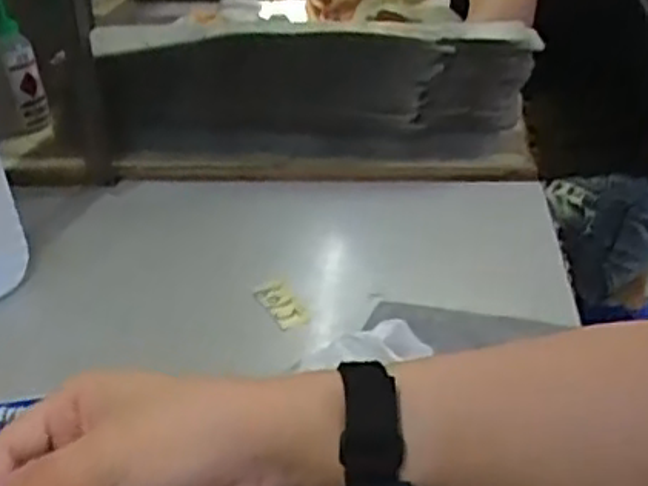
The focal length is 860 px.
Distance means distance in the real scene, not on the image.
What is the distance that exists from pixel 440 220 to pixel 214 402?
425 mm

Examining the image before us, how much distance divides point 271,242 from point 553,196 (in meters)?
0.671

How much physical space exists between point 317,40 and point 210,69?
0.114 metres

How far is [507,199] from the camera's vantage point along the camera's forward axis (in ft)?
2.459

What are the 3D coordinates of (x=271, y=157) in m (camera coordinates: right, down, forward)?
(-0.052, -0.085, 0.850)

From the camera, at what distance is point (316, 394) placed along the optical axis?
1.236 feet

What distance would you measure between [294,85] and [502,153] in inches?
8.23

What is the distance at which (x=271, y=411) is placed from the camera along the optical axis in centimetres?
37.1

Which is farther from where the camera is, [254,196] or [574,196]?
[574,196]

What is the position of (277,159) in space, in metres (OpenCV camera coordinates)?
(-0.046, -0.083, 0.848)

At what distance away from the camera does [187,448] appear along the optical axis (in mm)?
362

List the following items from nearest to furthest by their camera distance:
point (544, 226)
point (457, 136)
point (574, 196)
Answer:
1. point (544, 226)
2. point (457, 136)
3. point (574, 196)

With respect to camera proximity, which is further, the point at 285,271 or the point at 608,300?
the point at 608,300

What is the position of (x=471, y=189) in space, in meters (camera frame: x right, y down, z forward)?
(0.130, -0.047, 0.757)

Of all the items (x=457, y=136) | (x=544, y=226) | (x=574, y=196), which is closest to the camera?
(x=544, y=226)

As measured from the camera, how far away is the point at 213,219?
0.759 metres

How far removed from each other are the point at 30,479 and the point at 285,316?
0.817 feet

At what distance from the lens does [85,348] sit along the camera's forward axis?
592mm

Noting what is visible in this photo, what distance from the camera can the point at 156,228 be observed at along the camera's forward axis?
2.485 feet

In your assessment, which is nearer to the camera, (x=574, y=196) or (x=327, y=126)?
(x=327, y=126)

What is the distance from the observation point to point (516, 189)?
75.5 centimetres

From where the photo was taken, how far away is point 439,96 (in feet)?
2.555

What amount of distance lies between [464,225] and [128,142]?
12.99 inches
